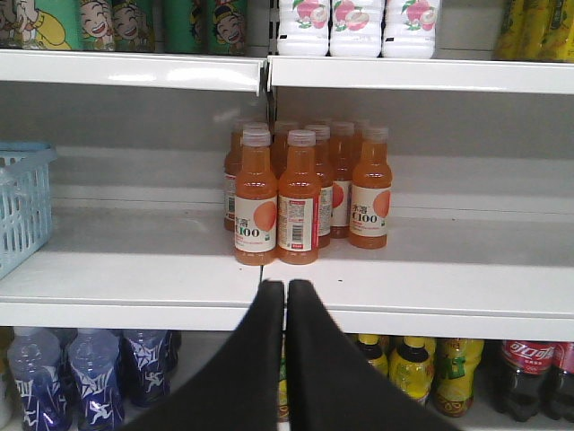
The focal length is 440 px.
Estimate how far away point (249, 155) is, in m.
0.62
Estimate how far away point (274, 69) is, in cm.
45.8
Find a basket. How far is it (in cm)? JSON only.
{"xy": [24, 184], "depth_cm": 62.0}
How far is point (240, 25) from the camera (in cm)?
72.4
